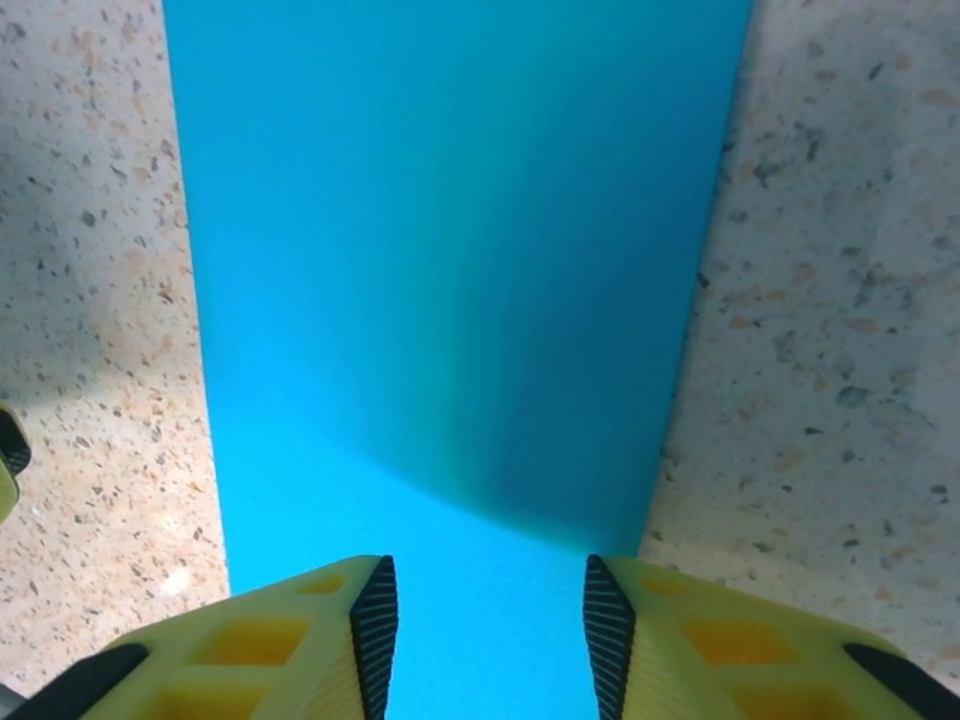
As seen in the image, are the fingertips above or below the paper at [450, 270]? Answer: below
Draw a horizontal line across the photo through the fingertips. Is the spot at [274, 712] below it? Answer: yes
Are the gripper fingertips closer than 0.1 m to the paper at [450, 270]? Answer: yes
